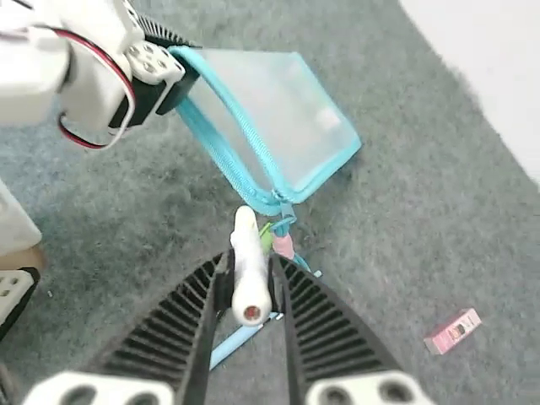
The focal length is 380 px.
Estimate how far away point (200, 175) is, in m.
0.354
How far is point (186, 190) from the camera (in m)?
0.345
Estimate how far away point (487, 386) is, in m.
0.369
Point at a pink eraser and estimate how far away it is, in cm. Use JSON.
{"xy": [451, 332], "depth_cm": 37.1}
